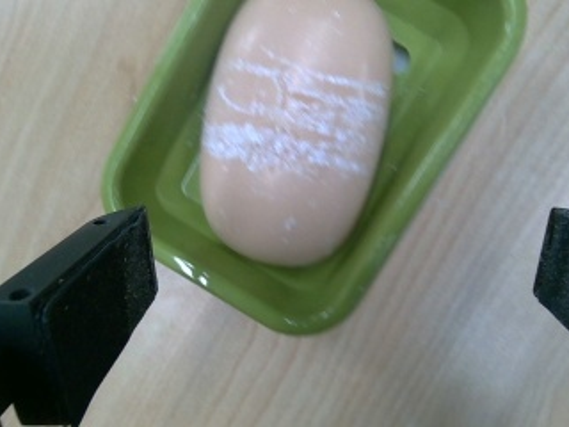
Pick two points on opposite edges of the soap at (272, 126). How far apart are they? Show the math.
Actual span: about 5.4 cm
Endpoints: (206, 118), (382, 140)
Span in the image = sqrt((382 - 206)^2 + (140 - 118)^2) = 177 px
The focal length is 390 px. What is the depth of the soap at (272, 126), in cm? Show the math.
Distance = focal length * actual span / span in the image = 390 * 5.4 / 177 = 11.9 cm
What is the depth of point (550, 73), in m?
0.141
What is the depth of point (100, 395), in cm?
16.5
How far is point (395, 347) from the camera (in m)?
0.152
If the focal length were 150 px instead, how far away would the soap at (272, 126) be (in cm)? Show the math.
Distance = focal length * actual span / span in the image = 150 * 5.4 / 177 = 4.6 cm
